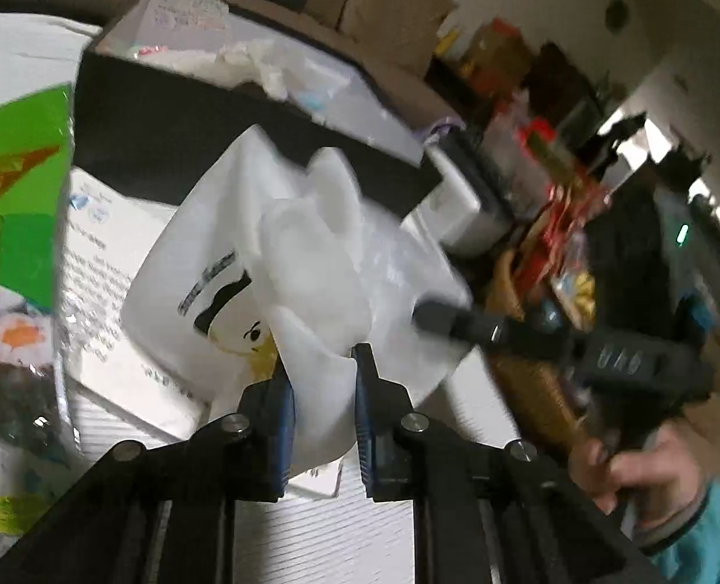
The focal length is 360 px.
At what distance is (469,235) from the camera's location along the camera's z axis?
483 millimetres

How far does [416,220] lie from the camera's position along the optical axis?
50.4 centimetres

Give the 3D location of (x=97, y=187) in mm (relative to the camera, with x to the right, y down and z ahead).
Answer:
(-188, -73, 199)

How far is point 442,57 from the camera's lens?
1.50m

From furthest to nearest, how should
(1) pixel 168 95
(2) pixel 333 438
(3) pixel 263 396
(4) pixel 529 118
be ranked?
(4) pixel 529 118, (1) pixel 168 95, (2) pixel 333 438, (3) pixel 263 396

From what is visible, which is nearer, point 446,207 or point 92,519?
point 92,519

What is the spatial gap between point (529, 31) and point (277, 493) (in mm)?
2687

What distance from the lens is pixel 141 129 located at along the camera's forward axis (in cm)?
19.1

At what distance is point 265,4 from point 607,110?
9.661 ft

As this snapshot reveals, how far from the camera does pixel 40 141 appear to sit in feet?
0.46

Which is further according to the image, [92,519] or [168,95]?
[168,95]

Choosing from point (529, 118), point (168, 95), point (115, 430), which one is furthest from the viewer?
point (529, 118)

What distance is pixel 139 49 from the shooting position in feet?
1.00

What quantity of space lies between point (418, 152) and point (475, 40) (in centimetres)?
203.9

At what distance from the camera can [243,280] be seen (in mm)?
131

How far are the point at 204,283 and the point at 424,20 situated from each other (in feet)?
5.75

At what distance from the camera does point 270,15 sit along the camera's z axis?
2.671 feet

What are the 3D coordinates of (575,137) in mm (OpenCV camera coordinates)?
(1724, -1142, 2230)

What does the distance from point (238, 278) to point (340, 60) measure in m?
0.47

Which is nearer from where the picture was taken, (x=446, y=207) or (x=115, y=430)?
(x=115, y=430)

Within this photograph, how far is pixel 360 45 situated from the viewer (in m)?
1.22

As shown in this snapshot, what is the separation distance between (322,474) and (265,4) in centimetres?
127.9

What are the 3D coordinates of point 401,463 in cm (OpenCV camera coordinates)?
(1.0, 3.9, 7.5)
